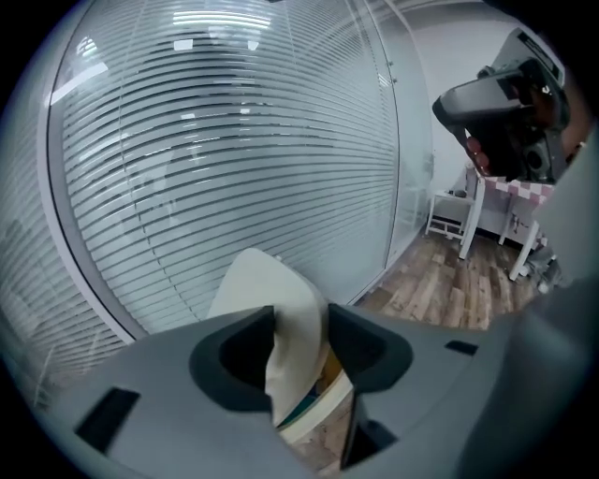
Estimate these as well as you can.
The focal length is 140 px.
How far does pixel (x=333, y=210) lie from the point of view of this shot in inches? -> About 16.2 inches.
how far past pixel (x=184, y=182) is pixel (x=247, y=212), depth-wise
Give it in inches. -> About 3.3 inches.
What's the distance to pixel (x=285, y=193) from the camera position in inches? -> About 12.1 inches.
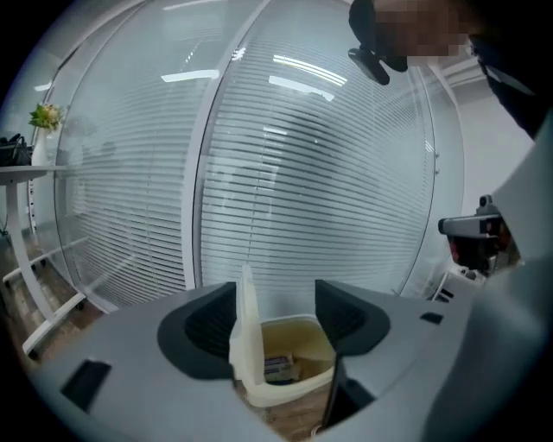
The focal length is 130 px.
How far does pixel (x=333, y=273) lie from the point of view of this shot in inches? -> About 16.7 inches.
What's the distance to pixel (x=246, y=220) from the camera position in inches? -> About 13.1 inches.
